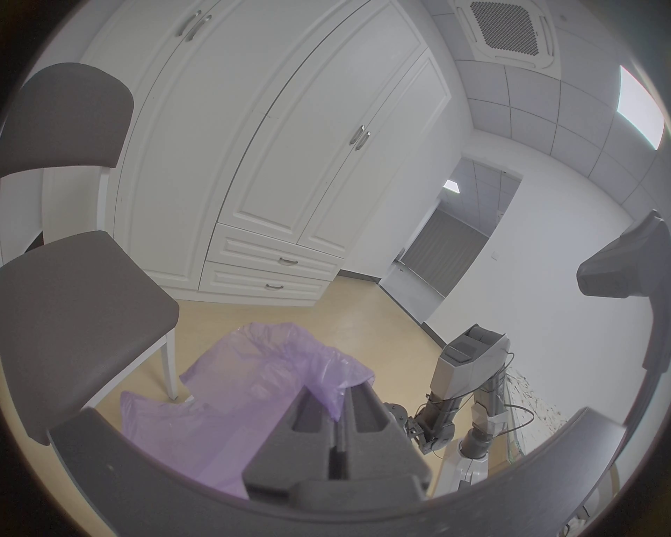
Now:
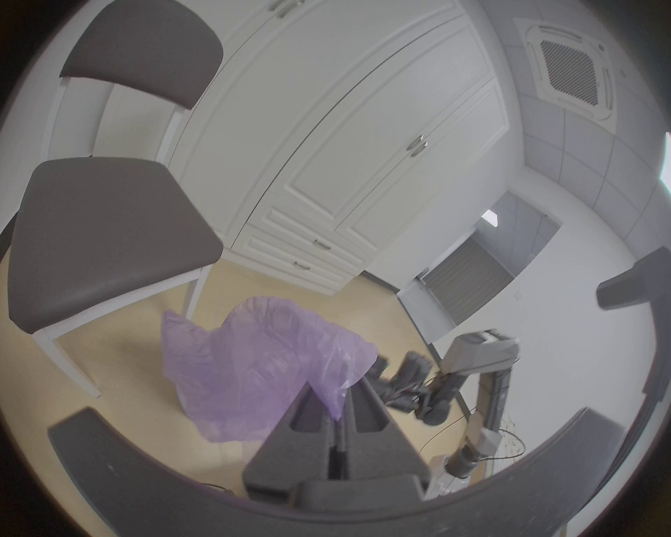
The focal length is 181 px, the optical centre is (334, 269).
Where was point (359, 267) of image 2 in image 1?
[332, 272]
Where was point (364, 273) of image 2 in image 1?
[340, 272]
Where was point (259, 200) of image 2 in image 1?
[212, 234]
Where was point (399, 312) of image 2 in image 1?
[385, 300]
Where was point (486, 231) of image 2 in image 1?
[450, 200]
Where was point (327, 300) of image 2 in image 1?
[310, 311]
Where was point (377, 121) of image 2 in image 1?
[312, 123]
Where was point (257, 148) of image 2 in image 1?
[194, 183]
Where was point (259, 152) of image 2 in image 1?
[198, 186]
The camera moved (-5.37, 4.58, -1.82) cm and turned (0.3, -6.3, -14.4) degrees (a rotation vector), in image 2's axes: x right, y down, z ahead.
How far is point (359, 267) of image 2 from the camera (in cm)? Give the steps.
Same point in image 1: (332, 272)
Lens distortion: small
Corrected for the turn = (332, 272) rotated by (-0.3, 6.3, 14.4) degrees = (351, 275)
Shift in x = 351 - 359 = -8 px, too small to triangulate
Depth by eye ≈ 121.6 cm
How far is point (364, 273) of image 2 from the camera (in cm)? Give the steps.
Same point in image 1: (340, 272)
Lens distortion: small
Corrected for the turn = (340, 272) rotated by (-0.3, 6.3, 14.4) degrees = (359, 277)
Shift in x = 359 - 364 = -5 px, too small to triangulate
Depth by eye ≈ 218.9 cm
